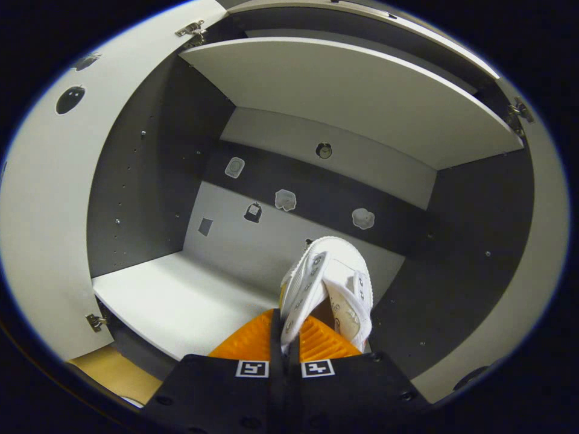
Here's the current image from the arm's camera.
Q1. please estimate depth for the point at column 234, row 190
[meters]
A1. That's 0.403 meters.

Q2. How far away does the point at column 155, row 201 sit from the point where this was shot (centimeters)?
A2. It's 29.4 centimeters away.

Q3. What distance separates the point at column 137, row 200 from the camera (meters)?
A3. Estimated at 0.247 meters.

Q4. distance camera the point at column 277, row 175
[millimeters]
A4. 387 millimeters from the camera.

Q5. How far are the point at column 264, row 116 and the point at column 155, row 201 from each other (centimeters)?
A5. Roughly 30.9 centimeters in a straight line.

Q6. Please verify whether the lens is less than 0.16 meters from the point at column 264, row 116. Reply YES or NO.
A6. NO.

